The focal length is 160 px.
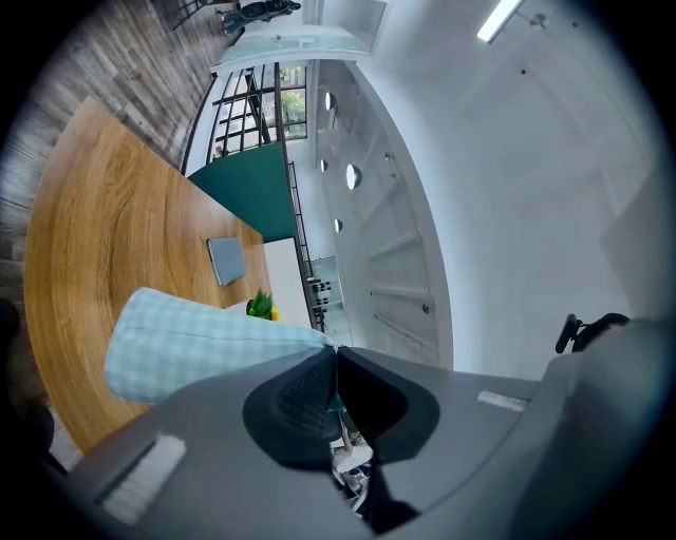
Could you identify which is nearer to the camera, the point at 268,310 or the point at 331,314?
the point at 268,310

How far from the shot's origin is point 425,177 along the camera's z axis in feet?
4.232

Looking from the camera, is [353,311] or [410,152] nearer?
[410,152]

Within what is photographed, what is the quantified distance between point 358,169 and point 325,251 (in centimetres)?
308.5

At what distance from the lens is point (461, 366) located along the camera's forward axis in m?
1.191

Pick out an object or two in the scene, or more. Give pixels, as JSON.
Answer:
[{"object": "pouch", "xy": [200, 343]}]

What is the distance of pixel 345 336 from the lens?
544.5 cm

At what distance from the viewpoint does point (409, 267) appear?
10.356ft

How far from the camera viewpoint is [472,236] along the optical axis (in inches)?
51.17

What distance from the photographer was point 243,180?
0.901 meters

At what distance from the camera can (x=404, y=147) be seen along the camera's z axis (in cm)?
132.8

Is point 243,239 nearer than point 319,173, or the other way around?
point 243,239

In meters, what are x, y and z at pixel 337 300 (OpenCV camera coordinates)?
(0.061, 1.222, 5.594)

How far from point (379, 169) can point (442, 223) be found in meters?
2.874

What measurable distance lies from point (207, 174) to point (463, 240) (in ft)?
7.271

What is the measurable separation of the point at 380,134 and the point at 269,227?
3426 millimetres

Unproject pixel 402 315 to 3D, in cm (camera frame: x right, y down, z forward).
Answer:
(166.0, 123.8, 366.2)

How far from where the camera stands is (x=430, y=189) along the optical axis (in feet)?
4.215
